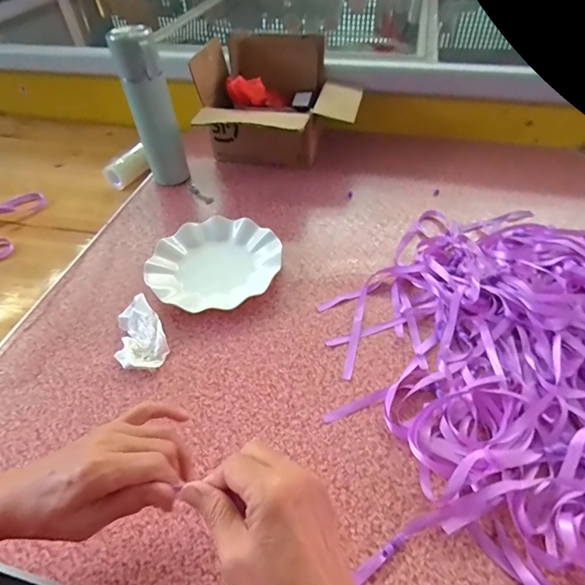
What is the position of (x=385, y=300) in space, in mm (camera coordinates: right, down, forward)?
(123, 11, 521)

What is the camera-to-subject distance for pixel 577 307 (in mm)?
444

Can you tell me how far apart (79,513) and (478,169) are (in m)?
0.75

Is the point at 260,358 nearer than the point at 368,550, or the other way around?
the point at 368,550

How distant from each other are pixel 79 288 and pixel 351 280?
0.39m

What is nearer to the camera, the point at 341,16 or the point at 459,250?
the point at 459,250

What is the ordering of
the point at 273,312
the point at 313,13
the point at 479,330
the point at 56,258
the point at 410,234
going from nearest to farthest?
1. the point at 479,330
2. the point at 273,312
3. the point at 410,234
4. the point at 56,258
5. the point at 313,13

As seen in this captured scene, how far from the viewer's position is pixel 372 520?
35.3 centimetres

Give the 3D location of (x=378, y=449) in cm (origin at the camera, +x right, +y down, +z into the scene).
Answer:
(8.6, 15.8, 39.4)

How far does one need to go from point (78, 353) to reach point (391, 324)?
39.0cm

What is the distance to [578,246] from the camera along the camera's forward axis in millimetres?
530

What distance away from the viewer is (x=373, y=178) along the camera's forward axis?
700 millimetres

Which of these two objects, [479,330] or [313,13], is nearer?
[479,330]

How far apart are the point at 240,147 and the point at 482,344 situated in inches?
21.20

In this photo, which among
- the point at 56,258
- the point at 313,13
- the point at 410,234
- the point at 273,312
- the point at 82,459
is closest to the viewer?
the point at 82,459

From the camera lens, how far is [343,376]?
1.470 ft

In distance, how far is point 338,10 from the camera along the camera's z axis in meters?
1.64

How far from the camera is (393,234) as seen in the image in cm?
61.1

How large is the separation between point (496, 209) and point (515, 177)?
0.308ft

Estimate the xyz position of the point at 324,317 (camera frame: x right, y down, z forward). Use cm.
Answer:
(4.1, 3.3, 50.8)

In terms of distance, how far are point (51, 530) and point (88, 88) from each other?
1.05m

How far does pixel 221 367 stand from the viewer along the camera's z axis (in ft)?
1.53

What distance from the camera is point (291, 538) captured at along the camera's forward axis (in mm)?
239
